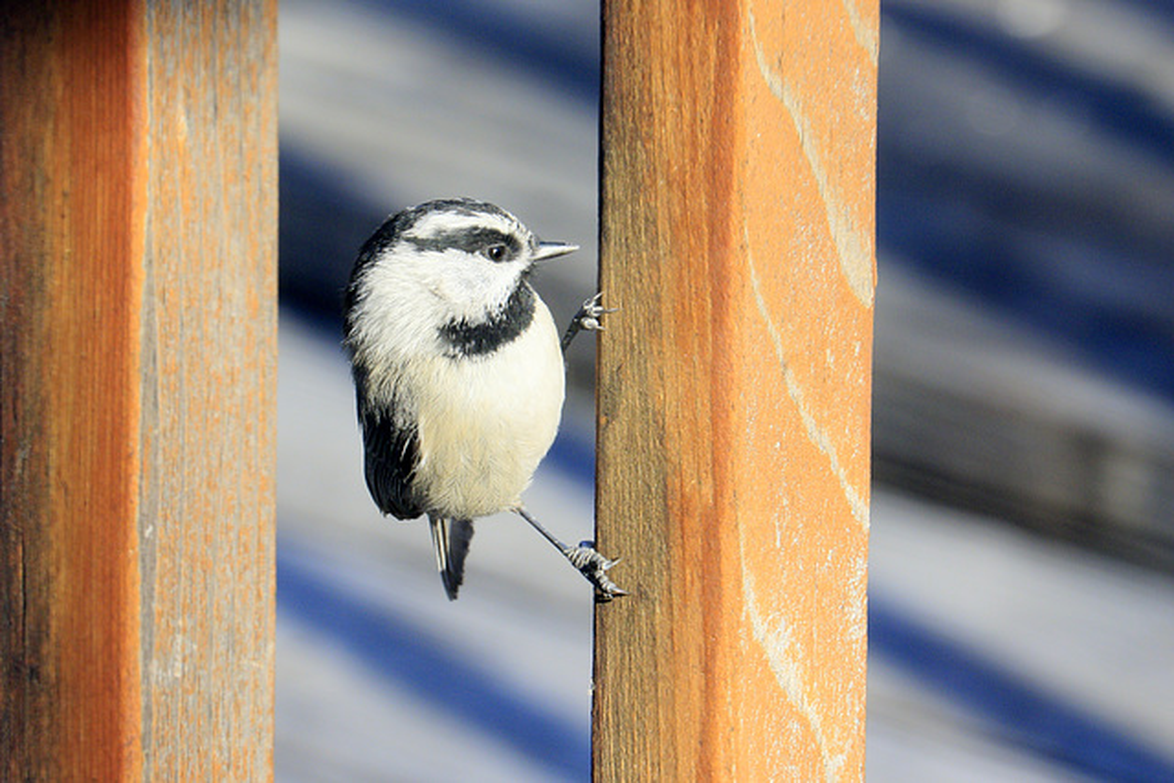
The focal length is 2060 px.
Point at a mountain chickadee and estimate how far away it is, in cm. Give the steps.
Position in the image: (459, 374)
Opposite edges: (437, 202), (455, 595)
Span in pixels = √((455 − 437)² + (595 − 202)²) = 393 px
True span ≈ 9.3 cm
Depth = focal length × true span ÷ span in pixels = 2060 × 9.3 ÷ 393 = 48.7 cm
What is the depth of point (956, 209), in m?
0.549
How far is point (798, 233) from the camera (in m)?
0.359
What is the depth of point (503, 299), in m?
0.482
